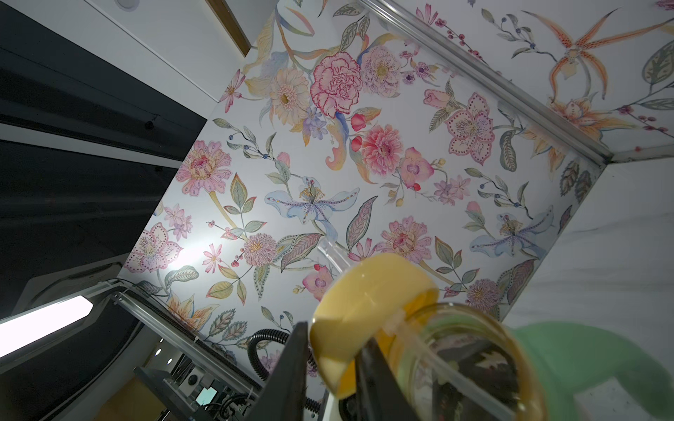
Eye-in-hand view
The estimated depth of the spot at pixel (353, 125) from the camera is 0.663 m.
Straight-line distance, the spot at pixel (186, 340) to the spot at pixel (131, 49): 1.743 m.
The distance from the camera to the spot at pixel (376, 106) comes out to 0.657 m.
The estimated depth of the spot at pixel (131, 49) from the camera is 1.499 m.
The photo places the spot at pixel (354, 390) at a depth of 0.114 m.
